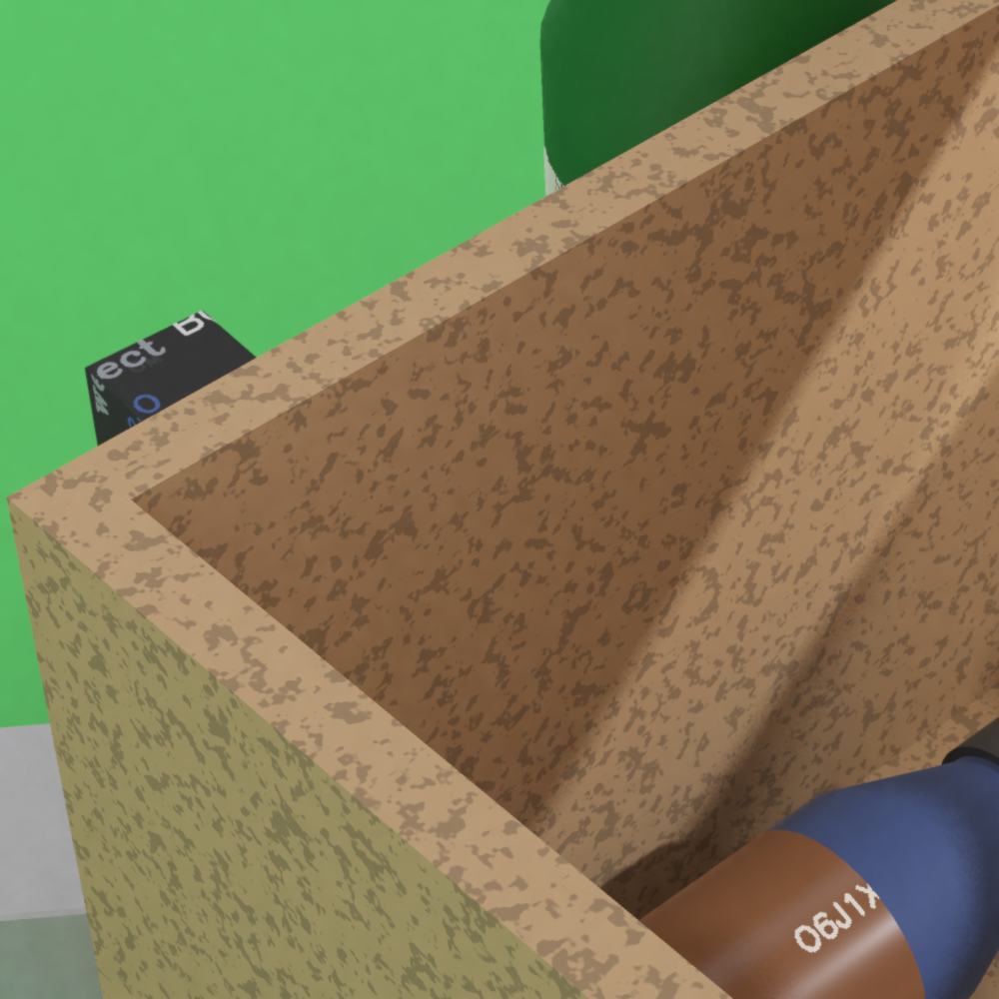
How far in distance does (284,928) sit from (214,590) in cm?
4.9

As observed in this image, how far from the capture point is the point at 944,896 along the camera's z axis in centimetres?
56.8

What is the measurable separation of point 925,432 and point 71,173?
0.29 meters

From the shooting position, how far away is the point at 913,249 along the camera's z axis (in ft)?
1.84

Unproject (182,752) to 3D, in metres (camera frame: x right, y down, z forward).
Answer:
(-0.044, 0.035, 0.455)

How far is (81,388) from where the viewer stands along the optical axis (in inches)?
29.33

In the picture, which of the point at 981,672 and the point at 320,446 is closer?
the point at 320,446

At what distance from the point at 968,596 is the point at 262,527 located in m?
0.20

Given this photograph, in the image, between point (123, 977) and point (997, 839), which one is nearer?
point (123, 977)

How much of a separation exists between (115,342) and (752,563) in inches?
9.00

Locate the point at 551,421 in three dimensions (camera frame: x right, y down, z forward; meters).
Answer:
(0.008, -0.012, 0.516)

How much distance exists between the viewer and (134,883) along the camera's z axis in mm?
496

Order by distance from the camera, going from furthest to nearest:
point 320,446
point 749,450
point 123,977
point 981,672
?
point 981,672 → point 749,450 → point 123,977 → point 320,446

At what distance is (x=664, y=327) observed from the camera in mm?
524

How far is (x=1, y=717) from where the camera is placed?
66.9cm

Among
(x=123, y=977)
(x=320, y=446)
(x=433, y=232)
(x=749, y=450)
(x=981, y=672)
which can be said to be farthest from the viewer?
(x=433, y=232)

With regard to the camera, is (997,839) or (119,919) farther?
(997,839)

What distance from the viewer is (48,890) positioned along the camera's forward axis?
0.57m

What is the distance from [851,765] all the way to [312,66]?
281 mm

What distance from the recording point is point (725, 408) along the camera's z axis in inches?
21.52

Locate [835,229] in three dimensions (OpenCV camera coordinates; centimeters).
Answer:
(5.5, -4.4, 54.2)

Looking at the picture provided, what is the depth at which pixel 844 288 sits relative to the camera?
552mm

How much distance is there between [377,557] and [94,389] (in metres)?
0.15
